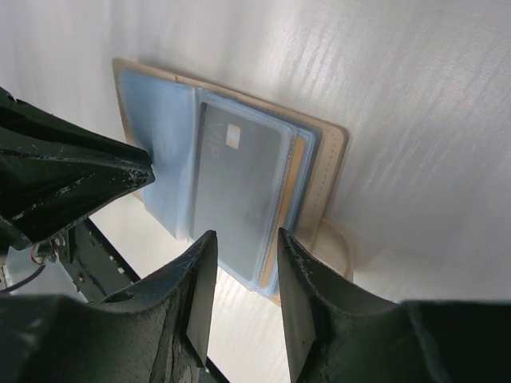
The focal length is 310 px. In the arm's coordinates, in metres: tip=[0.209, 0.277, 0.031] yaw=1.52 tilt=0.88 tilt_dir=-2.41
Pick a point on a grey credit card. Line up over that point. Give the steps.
Grey credit card: pixel (238, 148)
Spot straight below the gripper: (265, 228)
Error right in the image ≈ -0.016 m
Error up in the image ≈ 0.039 m
Image right, in the arm's axes = (cos(yaw), sin(yaw)) = (cos(1.52), sin(1.52)) = (0.051, 0.999)
Image up, in the arm's axes = (-sin(yaw), cos(yaw)) = (-0.999, 0.051)
Move = error right × image right + error up × image up = -0.016 × (0.051, 0.999) + 0.039 × (-0.999, 0.051) = (-0.040, -0.014) m
New position = tip + move = (0.209, 0.277) + (-0.040, -0.014) = (0.169, 0.263) m
Distance to move = √((-0.040)² + (-0.014)²) = 0.042 m
Lined up before moving (within 0.02 m)? 0.042 ≥ 0.02, so no
